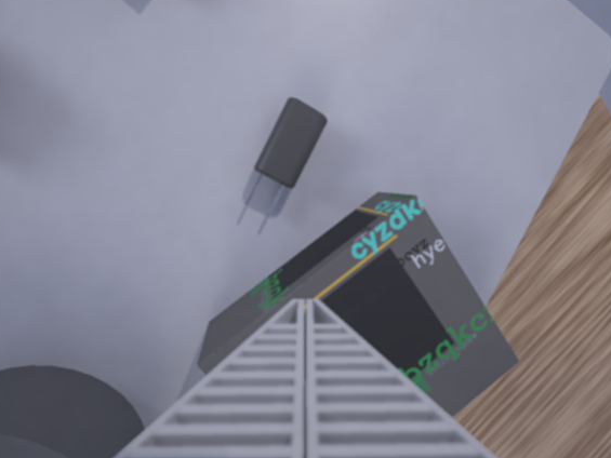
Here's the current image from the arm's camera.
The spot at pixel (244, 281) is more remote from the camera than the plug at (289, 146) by 0.029 metres.
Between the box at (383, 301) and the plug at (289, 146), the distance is 0.088 metres.
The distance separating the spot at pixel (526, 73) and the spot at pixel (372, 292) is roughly 0.171 metres.
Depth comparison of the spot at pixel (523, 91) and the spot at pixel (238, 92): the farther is the spot at pixel (523, 91).
